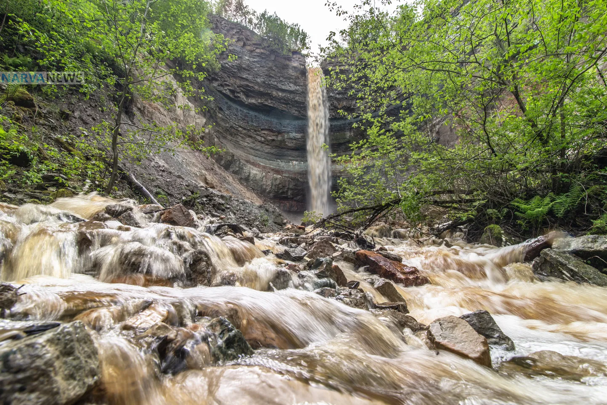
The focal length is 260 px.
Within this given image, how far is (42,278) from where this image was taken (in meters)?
2.30

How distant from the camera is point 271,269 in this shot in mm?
3461

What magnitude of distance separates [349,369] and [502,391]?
2.82 ft

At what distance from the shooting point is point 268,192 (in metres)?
21.5

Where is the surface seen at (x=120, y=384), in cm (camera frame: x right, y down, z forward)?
(-76, 75, 107)

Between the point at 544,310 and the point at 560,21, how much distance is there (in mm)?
5050

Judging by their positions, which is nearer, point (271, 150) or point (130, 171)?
point (130, 171)

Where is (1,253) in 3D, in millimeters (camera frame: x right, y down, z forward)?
(-2932, 494, 2512)

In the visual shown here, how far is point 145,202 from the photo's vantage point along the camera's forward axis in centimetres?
725

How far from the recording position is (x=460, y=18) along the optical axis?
629 cm

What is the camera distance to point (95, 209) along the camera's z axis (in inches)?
187

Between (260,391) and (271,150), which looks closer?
(260,391)

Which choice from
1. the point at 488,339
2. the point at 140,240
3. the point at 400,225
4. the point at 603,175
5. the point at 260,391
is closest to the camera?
the point at 260,391

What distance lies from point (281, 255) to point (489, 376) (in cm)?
354

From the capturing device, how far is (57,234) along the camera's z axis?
9.62ft

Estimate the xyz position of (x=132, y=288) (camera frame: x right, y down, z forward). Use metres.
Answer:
(-1.49, 0.75, 2.26)

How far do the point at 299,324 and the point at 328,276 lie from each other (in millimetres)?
1469

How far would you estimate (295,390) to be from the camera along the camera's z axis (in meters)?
1.18

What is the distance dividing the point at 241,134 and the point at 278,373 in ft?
74.2

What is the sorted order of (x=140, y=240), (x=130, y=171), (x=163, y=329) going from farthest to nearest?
(x=130, y=171)
(x=140, y=240)
(x=163, y=329)

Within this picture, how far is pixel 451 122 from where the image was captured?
9039mm

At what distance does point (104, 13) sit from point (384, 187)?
8.03 m
